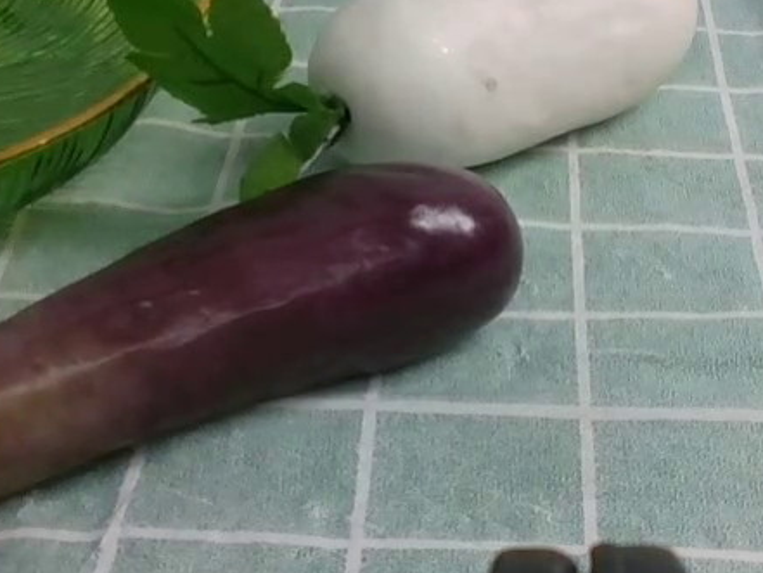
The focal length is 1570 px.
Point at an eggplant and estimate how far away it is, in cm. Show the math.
Location: (175, 331)
Edge pixels: (97, 272), (159, 439)
Apparent span = sqrt((159 - 97)^2 + (439 - 272)^2) = 178 px
Physical span: about 3.7 cm
Distance from the camera = focal length * physical span / apparent span = 1570 * 3.7 / 178 = 32.6 cm
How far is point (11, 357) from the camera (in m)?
0.311
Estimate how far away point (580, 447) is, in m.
0.342
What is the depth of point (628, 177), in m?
0.437
